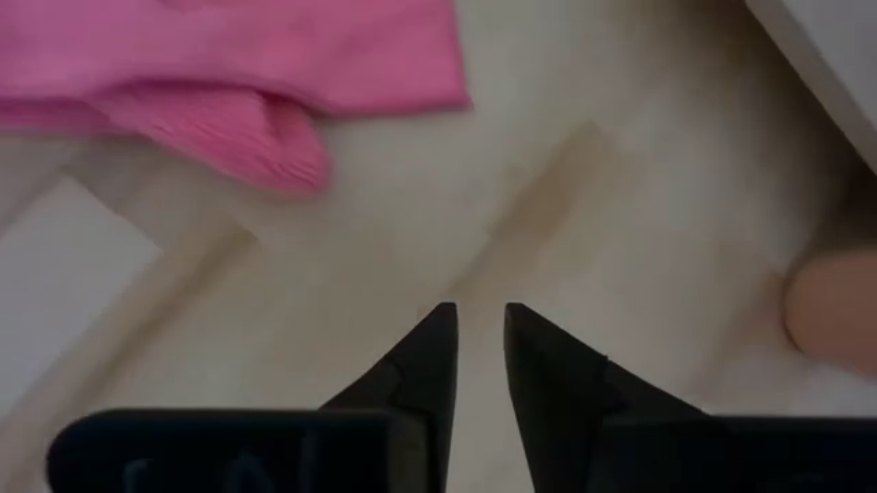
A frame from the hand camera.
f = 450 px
Give the two-axis move, ignoring depth, that centers the gripper on the pink cloth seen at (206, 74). (in inches) Left 3.2 in, up 2.4 in.
What advance is still needed to bring the fingertips level with the pink cloth (inches)? 1.8 in.
